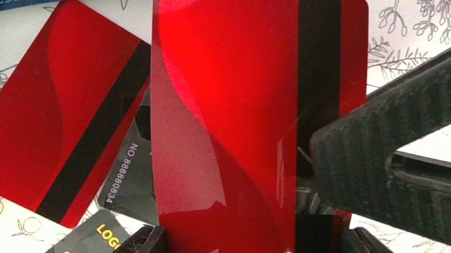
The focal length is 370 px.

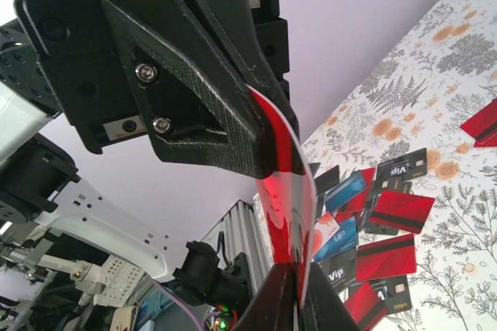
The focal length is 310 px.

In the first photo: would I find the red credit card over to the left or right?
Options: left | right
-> left
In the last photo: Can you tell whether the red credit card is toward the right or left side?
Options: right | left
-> right
